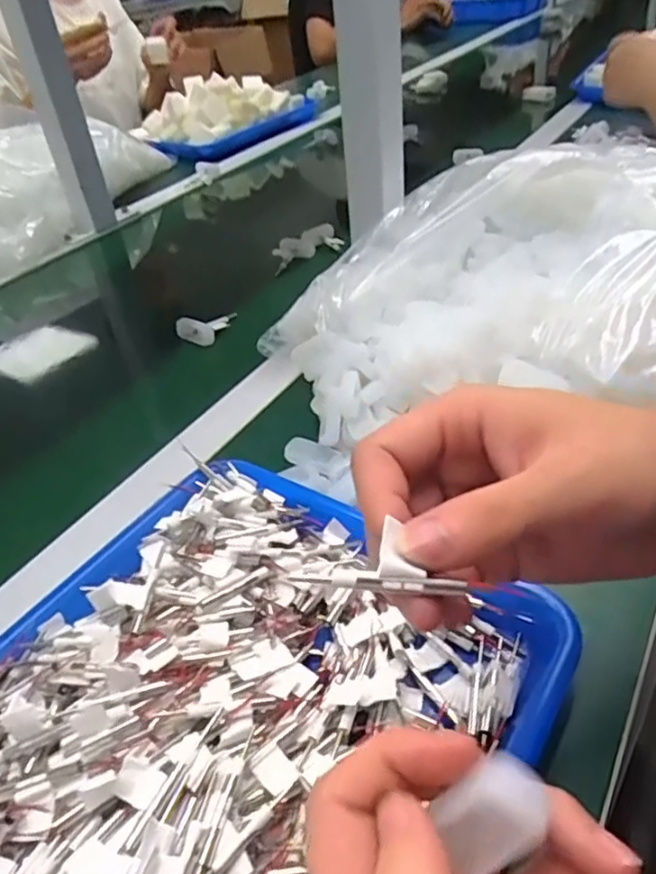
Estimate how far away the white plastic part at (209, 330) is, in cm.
61.3
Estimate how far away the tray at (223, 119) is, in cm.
114.4
